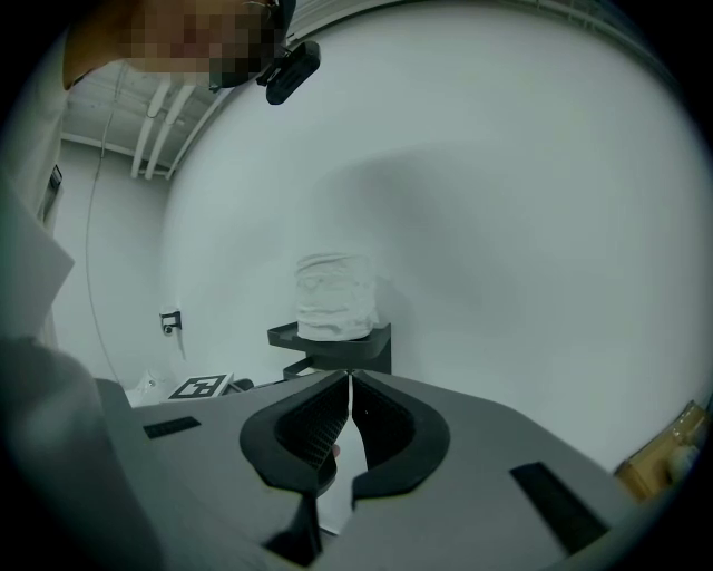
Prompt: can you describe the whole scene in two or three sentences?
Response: a gripper with dark jaws points into a plain room with pale walls, and a white bundle sits on a dark stand ahead of it. pipes run along the ceiling at the upper left, and a black and white square marker is visible on the left. part of someone's arm or hand with a dark device shows at the top left, and there's a brownish box at the lower right.

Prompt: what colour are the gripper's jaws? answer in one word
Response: black

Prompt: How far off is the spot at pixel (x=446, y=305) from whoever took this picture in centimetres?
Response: 21.5

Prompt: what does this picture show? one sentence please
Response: it's a fisheye view past a dark gripper, with a stack of white folded-looking material on a dark stand against a plain wall.

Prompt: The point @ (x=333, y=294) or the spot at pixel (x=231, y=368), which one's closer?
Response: point @ (x=333, y=294)

